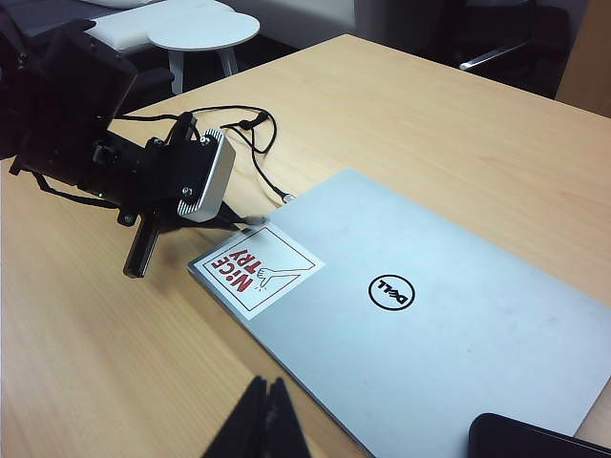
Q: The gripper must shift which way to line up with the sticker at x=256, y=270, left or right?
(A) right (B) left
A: (B) left
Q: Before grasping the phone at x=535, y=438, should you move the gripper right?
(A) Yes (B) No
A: (A) Yes
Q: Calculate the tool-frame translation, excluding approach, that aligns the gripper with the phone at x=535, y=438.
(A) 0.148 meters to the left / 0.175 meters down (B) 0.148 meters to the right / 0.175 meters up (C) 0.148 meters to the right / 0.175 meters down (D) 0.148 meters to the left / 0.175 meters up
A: (C) 0.148 meters to the right / 0.175 meters down
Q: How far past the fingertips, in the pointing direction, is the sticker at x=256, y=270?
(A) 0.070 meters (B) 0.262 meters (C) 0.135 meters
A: (B) 0.262 meters
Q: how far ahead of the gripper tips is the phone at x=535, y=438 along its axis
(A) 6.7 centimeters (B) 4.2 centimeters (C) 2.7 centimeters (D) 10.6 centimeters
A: (D) 10.6 centimeters
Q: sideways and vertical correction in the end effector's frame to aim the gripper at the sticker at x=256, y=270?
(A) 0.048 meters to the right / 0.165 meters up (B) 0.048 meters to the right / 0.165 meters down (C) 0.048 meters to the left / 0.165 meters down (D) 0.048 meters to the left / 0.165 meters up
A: (C) 0.048 meters to the left / 0.165 meters down
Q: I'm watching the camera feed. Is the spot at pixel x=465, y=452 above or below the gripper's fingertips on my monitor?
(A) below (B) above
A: (A) below
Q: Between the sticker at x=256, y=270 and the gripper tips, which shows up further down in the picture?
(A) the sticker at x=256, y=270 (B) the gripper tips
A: (B) the gripper tips
